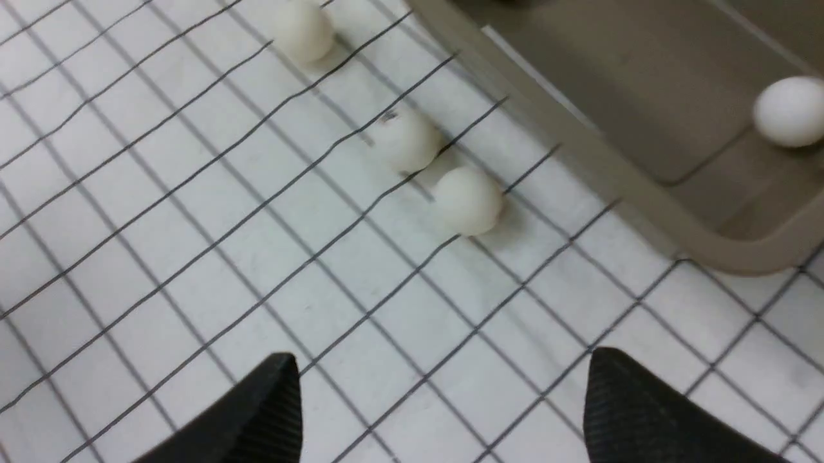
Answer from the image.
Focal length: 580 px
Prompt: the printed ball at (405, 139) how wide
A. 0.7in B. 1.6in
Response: B. 1.6in

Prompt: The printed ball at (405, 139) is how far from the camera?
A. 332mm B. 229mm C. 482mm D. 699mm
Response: A. 332mm

